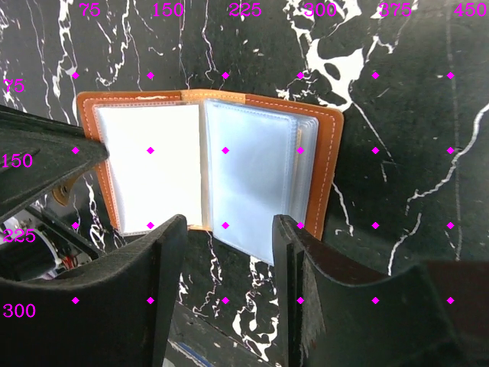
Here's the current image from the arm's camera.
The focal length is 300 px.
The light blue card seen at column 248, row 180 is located 0.035m from the end effector's fingertips.
